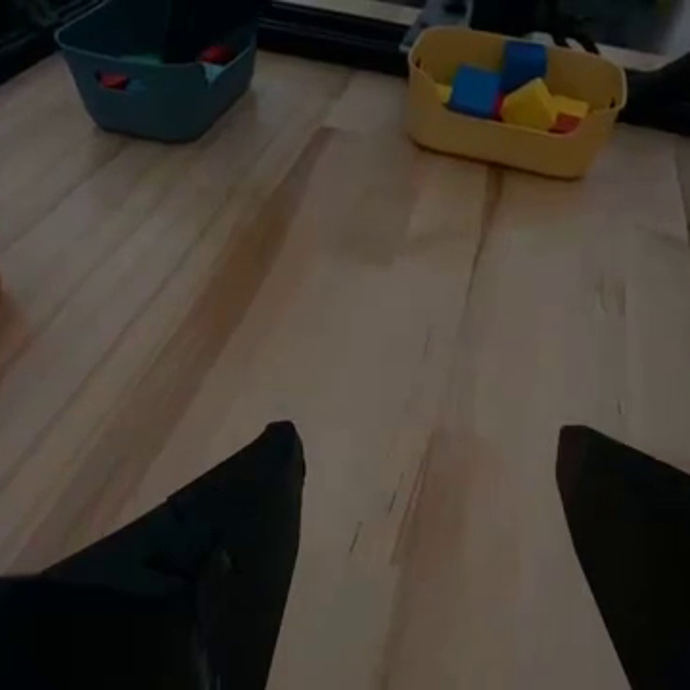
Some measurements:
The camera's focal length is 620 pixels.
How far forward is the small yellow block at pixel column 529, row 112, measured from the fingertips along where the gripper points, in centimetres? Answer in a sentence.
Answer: The axial distance from the jaws to the small yellow block at pixel column 529, row 112 is 37.6 centimetres.
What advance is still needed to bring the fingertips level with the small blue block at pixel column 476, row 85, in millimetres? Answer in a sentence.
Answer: Counting only the direction the gripper points, the small blue block at pixel column 476, row 85 is ahead of the jaw tips by 372 millimetres.
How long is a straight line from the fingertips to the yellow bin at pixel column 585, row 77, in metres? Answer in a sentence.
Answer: Measured at the fingertips, my distance to the yellow bin at pixel column 585, row 77 is 0.445 metres.
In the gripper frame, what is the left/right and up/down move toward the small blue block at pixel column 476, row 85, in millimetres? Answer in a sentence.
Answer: The in-plane displacement from the gripper axis to the small blue block at pixel column 476, row 85 amounts to 53 millimetres right and 82 millimetres up.
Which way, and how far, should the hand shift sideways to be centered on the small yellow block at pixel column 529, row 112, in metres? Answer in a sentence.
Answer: The lateral move that lines the hand up with the small yellow block at pixel column 529, row 112 is 0.092 metres right.
